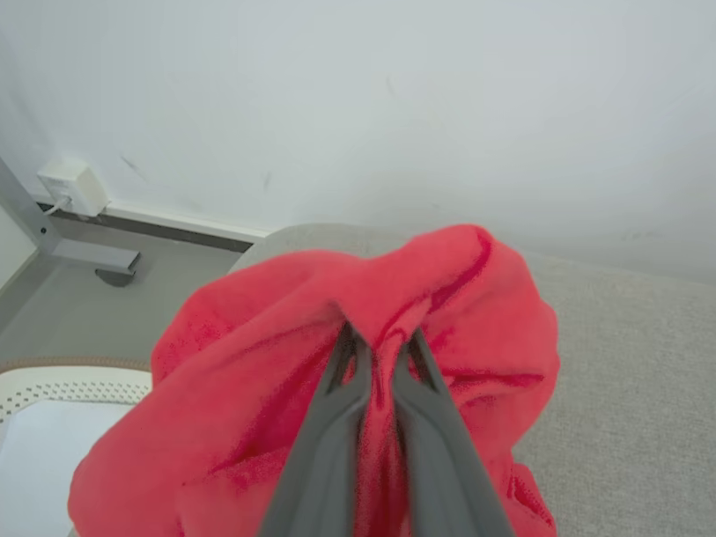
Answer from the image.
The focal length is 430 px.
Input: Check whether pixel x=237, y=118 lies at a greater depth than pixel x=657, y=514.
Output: Yes
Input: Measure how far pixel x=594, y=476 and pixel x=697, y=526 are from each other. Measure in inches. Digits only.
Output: 2.0
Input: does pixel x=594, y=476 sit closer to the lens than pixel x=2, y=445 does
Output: Yes
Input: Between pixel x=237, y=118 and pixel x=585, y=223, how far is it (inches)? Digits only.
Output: 19.7
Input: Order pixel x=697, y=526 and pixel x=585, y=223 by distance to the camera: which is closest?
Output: pixel x=697, y=526
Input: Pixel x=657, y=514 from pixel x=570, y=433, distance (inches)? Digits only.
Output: 2.1
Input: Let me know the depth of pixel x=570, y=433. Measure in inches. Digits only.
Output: 9.7
